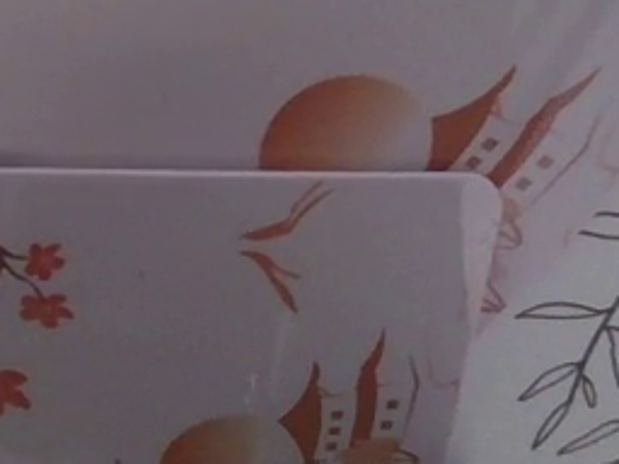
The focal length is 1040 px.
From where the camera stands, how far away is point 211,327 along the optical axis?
0.274ft

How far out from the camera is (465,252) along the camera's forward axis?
8.4 cm

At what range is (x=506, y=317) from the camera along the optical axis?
0.088 metres

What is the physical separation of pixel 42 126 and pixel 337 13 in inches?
0.89

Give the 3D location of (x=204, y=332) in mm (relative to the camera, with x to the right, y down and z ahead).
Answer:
(-9, 8, 84)

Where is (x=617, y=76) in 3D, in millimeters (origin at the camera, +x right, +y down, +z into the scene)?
(21, -11, 79)

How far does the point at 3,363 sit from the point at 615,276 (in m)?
0.049

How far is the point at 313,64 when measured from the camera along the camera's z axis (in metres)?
0.075

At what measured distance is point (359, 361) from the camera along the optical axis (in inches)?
3.44

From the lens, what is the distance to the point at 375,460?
0.093 meters

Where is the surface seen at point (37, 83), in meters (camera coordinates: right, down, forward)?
(-0.020, -0.011, 0.072)

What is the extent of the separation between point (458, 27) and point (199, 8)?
0.060 ft

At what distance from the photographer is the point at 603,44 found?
77 mm

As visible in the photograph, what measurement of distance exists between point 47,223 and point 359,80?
25 millimetres

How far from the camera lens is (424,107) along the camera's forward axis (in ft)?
0.254

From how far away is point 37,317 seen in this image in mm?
81
